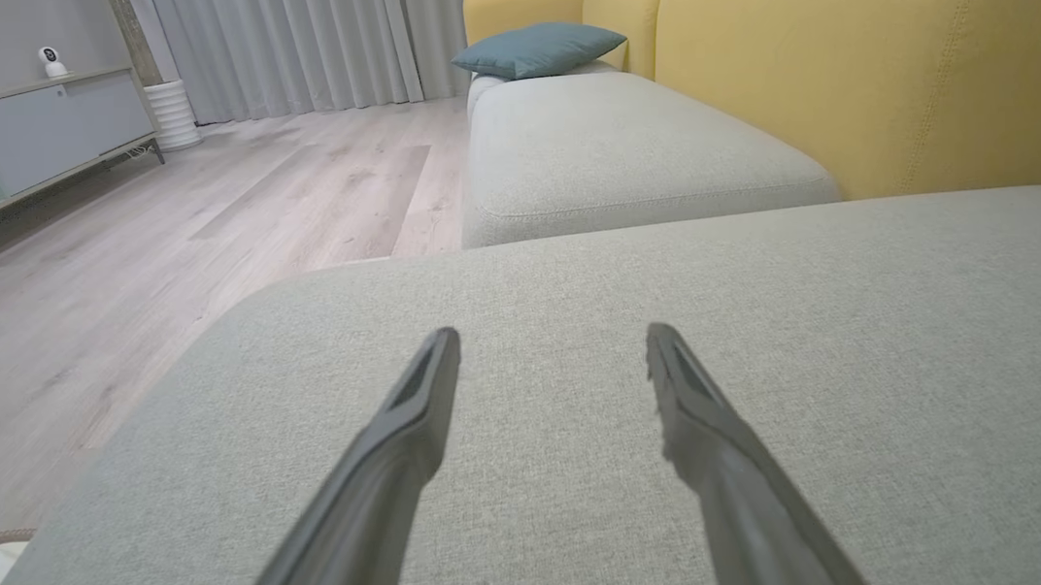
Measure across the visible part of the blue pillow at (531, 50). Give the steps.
Physical size: about 64.8 cm
Opposite edges: (453, 62), (626, 37)
Size in the image = sqrt((626 - 453)^2 + (62 - 37)^2) = 175 px
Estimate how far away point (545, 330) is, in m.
0.34
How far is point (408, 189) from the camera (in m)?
1.78
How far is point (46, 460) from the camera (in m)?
0.77
